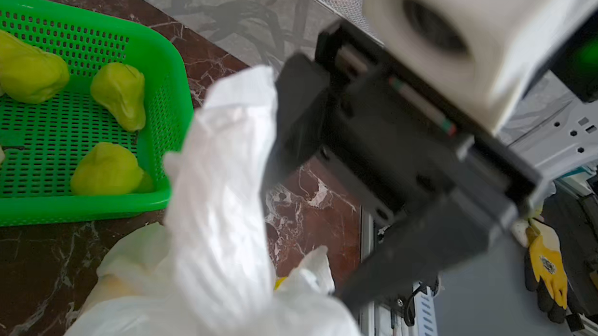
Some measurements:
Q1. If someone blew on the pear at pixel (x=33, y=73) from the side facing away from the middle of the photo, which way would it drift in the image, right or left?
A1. Right.

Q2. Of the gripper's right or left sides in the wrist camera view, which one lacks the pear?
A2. Right.

